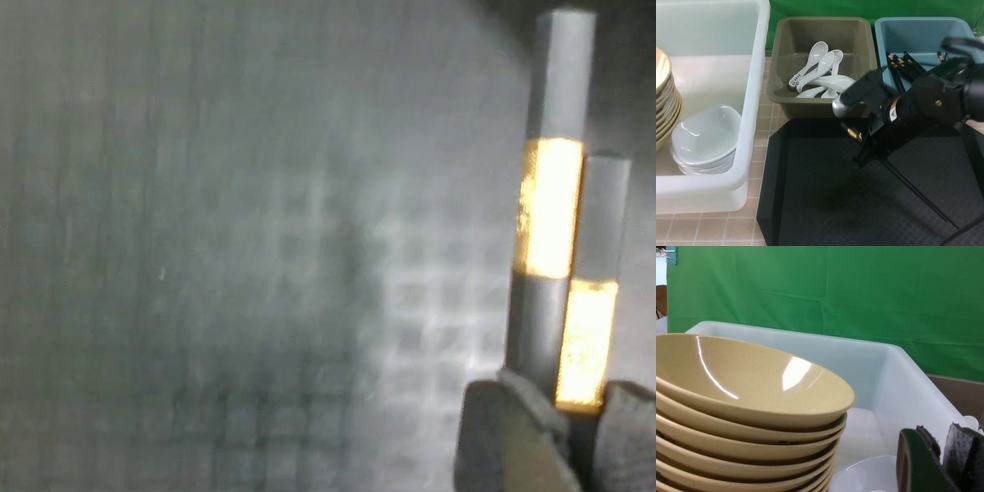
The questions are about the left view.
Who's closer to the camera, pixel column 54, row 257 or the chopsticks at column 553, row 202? the chopsticks at column 553, row 202
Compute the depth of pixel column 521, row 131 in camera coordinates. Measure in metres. 0.201 m
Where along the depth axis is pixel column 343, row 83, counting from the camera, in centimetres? 19.5 cm
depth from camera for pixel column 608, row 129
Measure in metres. 0.202 m
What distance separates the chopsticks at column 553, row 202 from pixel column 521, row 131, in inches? 3.7 in
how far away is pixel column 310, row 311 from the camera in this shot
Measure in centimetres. 19.1 cm
